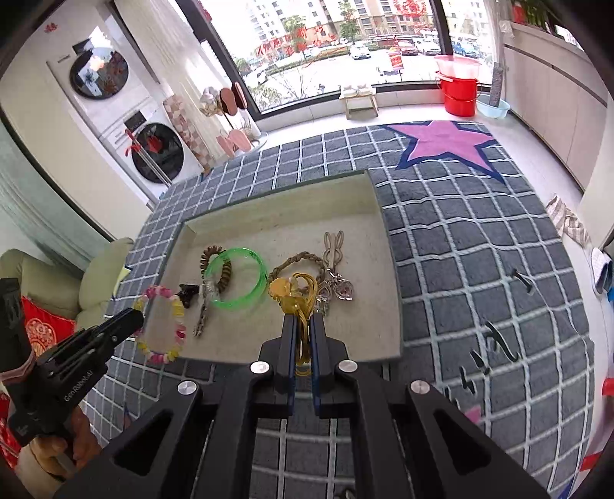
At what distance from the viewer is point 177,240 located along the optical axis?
0.328 m

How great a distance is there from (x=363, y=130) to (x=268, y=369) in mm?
423

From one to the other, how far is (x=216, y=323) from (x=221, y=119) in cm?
198.5

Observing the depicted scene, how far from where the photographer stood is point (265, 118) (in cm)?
179.4

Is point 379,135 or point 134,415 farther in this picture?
point 379,135

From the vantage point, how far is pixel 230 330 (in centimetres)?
23.7

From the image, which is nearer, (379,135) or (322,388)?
(322,388)

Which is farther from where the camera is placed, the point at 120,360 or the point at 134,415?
the point at 120,360

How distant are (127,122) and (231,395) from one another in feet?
5.899

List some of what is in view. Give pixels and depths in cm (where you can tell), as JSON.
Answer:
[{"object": "yellow cord bracelet", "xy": [293, 293]}, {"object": "pink star", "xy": [445, 147], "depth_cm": 27.9}]

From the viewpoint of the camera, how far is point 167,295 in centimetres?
18.4

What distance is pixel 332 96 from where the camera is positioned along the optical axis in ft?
5.094

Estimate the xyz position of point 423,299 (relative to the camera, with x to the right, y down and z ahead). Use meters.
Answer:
(0.108, 0.033, 0.186)

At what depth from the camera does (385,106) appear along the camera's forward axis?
4.985 feet

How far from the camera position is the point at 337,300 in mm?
215

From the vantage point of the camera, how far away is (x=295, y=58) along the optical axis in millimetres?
1354

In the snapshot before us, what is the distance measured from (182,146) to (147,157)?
64.1 centimetres

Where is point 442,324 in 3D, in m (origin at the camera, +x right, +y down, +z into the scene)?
(0.119, 0.052, 0.167)
